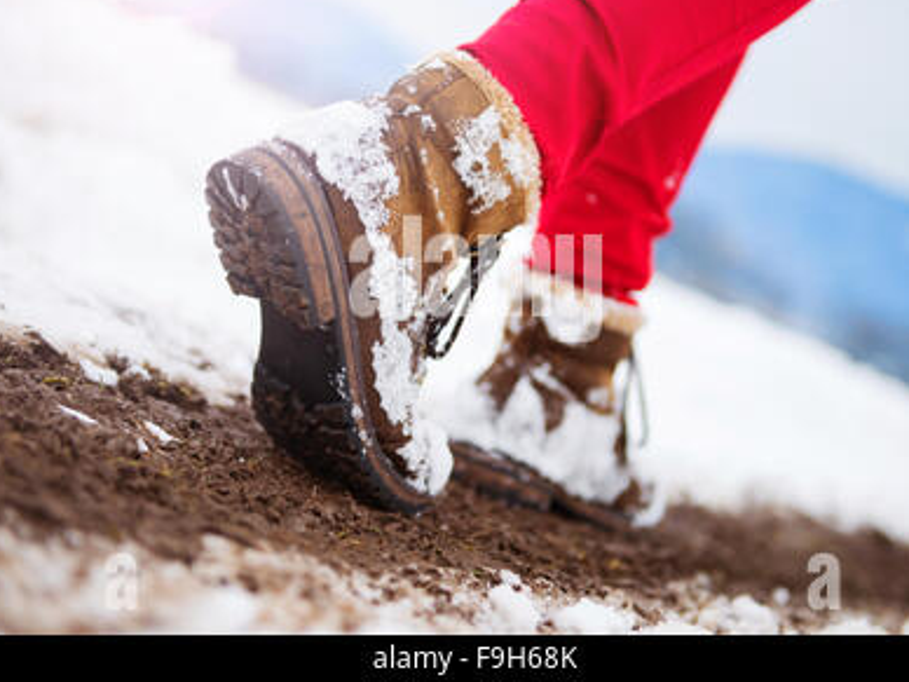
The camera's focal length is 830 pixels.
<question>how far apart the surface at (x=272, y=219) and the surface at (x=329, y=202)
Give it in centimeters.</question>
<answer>Approx. 2.9 cm.</answer>
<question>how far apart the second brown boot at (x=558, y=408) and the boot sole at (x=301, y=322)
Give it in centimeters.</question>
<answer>Approx. 26.7 cm.</answer>
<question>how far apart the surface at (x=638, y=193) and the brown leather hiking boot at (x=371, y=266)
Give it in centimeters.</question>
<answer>Approx. 28.3 cm.</answer>
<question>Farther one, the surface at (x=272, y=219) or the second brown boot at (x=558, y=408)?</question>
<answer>The second brown boot at (x=558, y=408).</answer>
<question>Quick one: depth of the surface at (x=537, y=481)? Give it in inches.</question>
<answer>Approx. 24.4 in.</answer>
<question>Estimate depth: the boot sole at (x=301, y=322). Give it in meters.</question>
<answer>Approx. 0.425 m.</answer>
